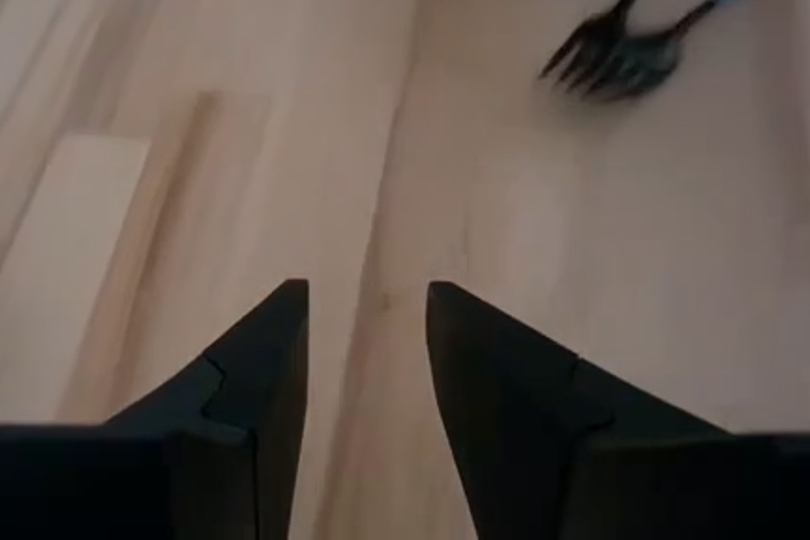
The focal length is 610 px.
The tool-frame vertical offset from the gripper line to the fork at (x=623, y=62) comes out to 3.0 cm up.
The lateral move that lines the hand up with the fork at (x=623, y=62) is 9.9 cm right.
Only counting the approach direction, the fork at (x=623, y=62) is forward of the fingertip plane by 12.8 cm.
